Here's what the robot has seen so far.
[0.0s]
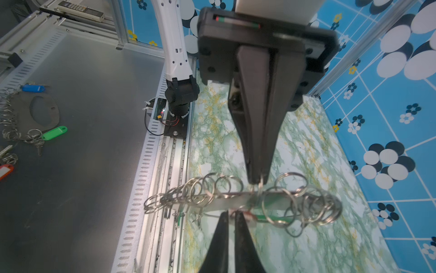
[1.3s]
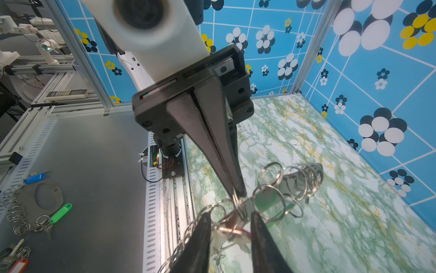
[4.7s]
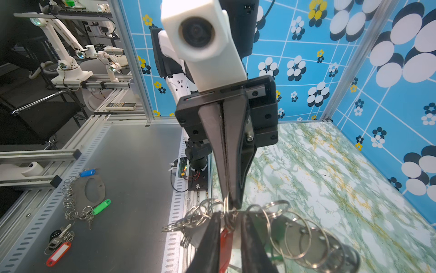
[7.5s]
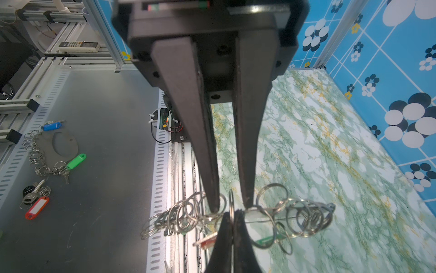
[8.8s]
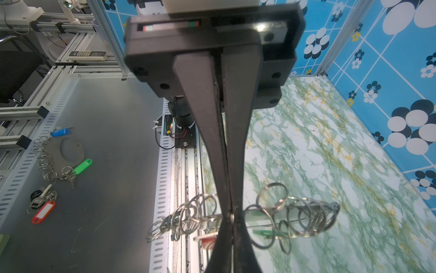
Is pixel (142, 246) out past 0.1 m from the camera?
Yes.
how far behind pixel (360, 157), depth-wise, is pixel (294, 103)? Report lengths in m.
0.125 m.
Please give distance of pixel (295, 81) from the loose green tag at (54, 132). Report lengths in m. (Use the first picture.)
0.570 m.
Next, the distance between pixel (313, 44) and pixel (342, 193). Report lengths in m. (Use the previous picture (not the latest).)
0.683 m.
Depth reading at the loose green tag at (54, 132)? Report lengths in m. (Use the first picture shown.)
0.387 m.
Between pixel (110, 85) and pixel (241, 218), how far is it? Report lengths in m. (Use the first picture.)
0.622 m.
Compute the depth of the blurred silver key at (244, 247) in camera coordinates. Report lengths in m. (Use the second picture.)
0.405 m.
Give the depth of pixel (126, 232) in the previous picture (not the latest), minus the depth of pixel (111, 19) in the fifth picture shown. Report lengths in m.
-0.184 m.
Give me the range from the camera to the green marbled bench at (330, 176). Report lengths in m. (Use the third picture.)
0.616 m.
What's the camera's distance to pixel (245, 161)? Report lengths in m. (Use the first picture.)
0.111 m.
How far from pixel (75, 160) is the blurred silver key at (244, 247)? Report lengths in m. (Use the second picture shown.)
0.598 m.
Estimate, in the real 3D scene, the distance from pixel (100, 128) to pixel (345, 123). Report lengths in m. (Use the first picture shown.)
1.008 m.
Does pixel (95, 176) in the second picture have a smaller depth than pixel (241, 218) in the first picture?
No.
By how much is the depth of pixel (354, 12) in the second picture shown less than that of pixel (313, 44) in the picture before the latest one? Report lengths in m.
0.145 m.
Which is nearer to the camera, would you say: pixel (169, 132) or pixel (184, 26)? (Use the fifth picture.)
Pixel (184, 26).
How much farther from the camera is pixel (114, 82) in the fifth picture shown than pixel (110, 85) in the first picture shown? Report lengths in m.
0.131 m.
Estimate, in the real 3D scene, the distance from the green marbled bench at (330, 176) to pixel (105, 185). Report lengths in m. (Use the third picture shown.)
0.835 m.
